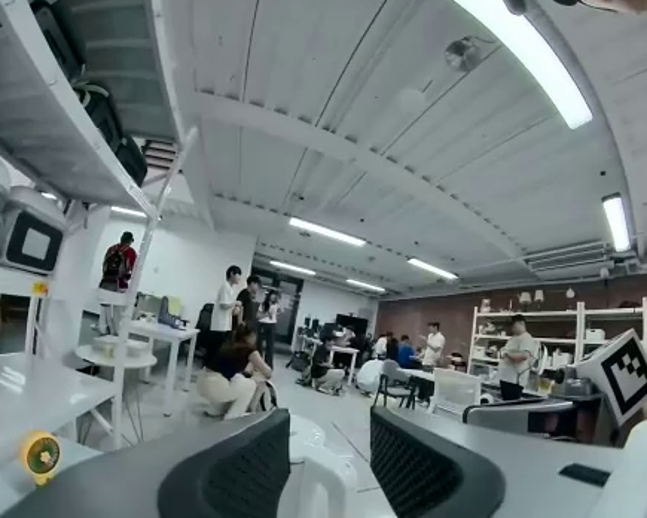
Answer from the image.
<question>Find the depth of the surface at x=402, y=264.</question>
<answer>4.96m</answer>
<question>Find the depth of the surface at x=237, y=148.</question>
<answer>2.64m</answer>
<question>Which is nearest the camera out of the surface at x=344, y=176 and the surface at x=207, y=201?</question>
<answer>the surface at x=344, y=176</answer>
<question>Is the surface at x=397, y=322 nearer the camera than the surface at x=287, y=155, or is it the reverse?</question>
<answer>the surface at x=287, y=155</answer>
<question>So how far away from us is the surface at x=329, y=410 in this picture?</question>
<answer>2.61m</answer>
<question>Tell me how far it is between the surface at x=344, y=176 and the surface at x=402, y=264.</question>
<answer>3.04m</answer>
